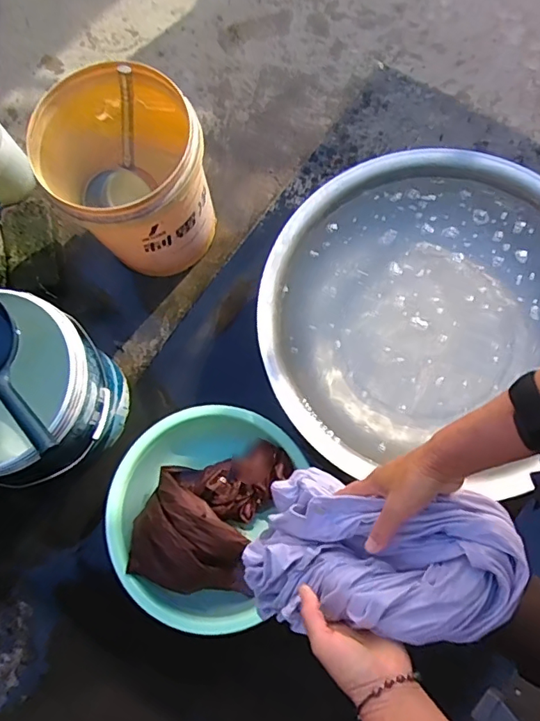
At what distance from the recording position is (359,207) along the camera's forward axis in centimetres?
101.6

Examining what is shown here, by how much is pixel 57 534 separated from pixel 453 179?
1.109 meters

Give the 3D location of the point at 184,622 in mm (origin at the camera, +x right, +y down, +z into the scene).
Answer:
(-150, 459, 889)

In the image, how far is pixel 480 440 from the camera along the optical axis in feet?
1.363

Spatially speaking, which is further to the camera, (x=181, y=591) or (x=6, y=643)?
(x=6, y=643)

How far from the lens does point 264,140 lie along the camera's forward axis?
1.204m

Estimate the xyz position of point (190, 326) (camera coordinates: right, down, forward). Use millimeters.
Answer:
(-182, -78, 1155)

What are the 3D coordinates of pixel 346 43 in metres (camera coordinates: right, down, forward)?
(0.188, -0.779, 1.243)

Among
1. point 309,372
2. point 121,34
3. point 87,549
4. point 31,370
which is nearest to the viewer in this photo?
point 31,370

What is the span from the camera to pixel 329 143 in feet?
3.966

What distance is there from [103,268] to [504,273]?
0.899 meters

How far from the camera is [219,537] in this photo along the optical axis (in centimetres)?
87.6

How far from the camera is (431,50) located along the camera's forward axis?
122.5 cm

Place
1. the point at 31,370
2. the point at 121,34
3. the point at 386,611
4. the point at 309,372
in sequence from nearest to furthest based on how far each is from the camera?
the point at 386,611 < the point at 31,370 < the point at 309,372 < the point at 121,34

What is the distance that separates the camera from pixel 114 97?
90.9 cm

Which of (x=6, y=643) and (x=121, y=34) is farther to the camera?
(x=121, y=34)

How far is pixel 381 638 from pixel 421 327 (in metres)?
0.644

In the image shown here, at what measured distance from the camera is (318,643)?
443mm

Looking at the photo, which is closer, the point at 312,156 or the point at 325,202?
the point at 325,202

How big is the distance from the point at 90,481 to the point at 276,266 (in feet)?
2.066

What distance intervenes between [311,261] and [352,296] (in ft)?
0.353

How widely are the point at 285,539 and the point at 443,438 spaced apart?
224 millimetres

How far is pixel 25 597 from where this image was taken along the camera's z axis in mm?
1027
